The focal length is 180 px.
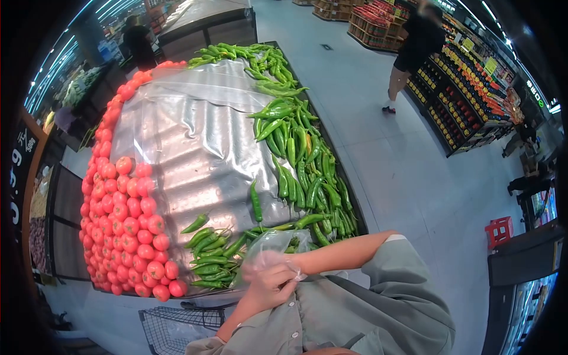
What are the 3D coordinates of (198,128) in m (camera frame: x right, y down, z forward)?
(-0.326, -0.200, 0.564)

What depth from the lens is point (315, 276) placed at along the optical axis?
43.2 centimetres

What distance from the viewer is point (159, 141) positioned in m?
0.531

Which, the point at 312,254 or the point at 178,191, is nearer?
the point at 312,254

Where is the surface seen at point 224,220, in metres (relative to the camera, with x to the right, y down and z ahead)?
(-0.228, 0.123, 0.591)

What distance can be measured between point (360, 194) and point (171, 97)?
172.3 centimetres

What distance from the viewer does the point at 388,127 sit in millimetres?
2004

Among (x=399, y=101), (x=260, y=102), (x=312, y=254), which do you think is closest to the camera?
(x=312, y=254)

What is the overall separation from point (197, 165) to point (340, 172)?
55.3 centimetres

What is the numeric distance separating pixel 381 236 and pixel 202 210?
1.807 feet

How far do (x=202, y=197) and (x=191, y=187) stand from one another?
5.1 cm

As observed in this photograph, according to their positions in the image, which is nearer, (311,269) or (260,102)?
(311,269)

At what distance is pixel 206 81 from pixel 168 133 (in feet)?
1.143

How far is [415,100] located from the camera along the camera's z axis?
2.145 metres

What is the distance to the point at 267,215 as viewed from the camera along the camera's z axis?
1.997 ft

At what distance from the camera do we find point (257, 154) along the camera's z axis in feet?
2.110

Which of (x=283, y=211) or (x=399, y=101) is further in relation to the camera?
(x=399, y=101)

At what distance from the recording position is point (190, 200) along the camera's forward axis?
1.856ft

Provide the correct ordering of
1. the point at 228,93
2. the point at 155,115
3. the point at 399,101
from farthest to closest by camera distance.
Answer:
the point at 399,101, the point at 228,93, the point at 155,115

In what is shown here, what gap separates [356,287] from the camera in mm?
336

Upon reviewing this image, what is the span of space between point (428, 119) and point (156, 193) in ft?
10.473

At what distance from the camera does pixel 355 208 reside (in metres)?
0.685

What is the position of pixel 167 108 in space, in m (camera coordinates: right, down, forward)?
(-0.459, -0.284, 0.522)
